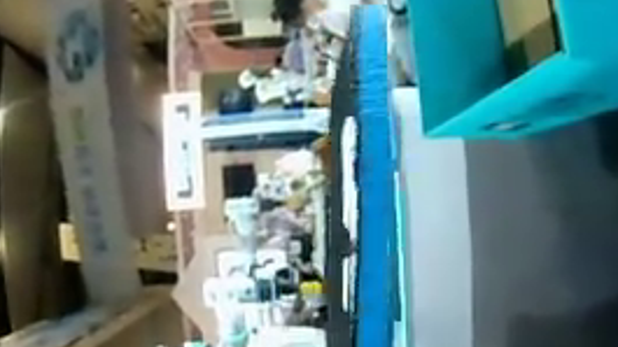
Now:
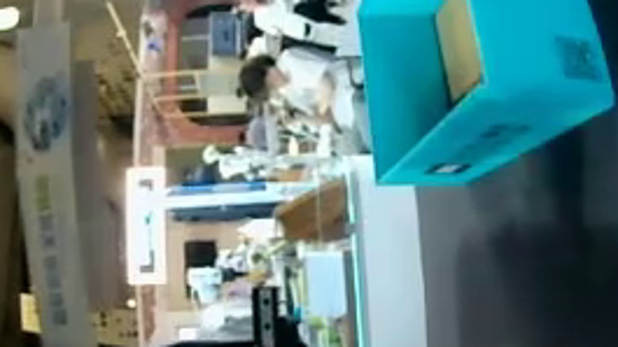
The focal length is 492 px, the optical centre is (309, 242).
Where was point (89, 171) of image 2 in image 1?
[125, 98]
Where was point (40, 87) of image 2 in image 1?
[71, 19]
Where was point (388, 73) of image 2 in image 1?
[434, 10]
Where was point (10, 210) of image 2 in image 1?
[45, 141]
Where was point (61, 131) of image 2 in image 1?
[94, 61]
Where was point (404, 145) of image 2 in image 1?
[458, 100]
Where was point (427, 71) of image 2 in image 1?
[478, 10]
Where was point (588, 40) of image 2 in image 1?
out of view
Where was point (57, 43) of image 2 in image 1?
out of view
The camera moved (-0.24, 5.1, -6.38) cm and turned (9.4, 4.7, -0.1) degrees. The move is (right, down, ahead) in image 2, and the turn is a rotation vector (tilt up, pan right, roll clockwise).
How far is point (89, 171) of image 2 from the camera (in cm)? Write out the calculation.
Same point in image 1: (125, 98)
Lens distortion: too large to triangulate
Estimated depth: about 629.4 cm
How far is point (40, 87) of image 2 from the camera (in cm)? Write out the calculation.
Same point in image 1: (71, 19)
Lens distortion: too large to triangulate
Estimated depth: about 570.0 cm
